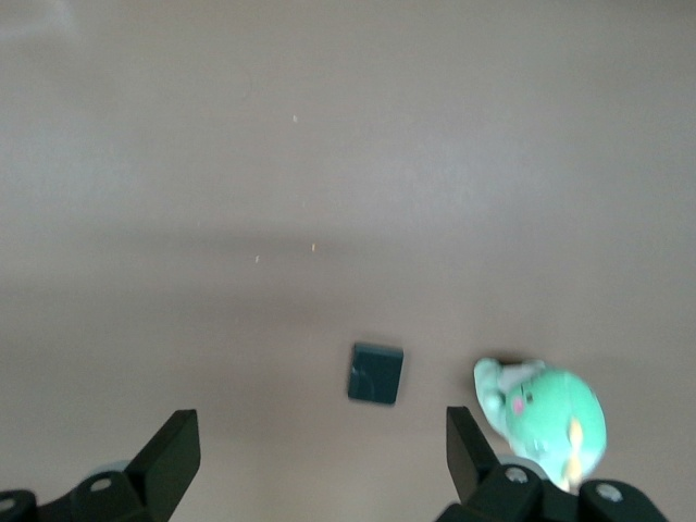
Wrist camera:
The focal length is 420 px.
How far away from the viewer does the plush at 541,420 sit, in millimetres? 445
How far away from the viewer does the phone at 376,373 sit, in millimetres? 611
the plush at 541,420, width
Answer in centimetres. 11.0
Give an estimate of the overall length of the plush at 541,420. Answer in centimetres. 19.3
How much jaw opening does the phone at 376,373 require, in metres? 0.072
